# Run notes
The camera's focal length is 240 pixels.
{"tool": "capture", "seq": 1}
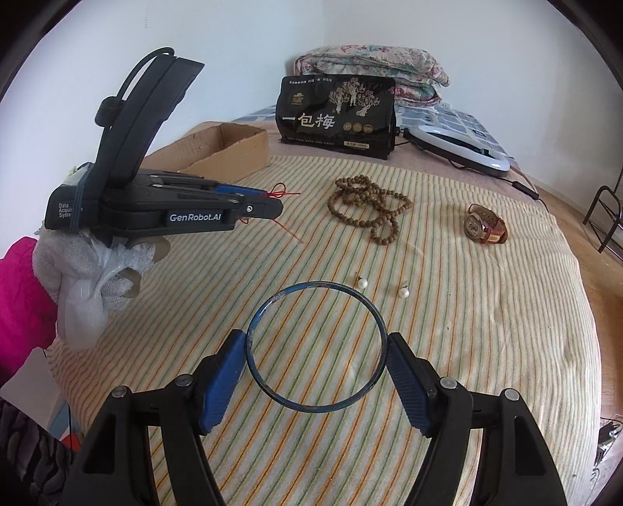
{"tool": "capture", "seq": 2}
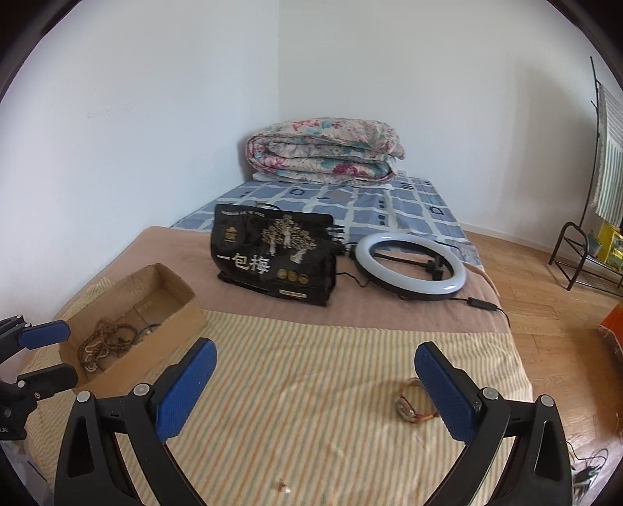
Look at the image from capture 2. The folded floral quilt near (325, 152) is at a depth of 101.0 centimeters.
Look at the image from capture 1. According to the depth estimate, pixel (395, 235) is 23.4 centimeters from the camera.
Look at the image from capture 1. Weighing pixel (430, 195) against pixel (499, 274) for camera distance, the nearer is pixel (499, 274).
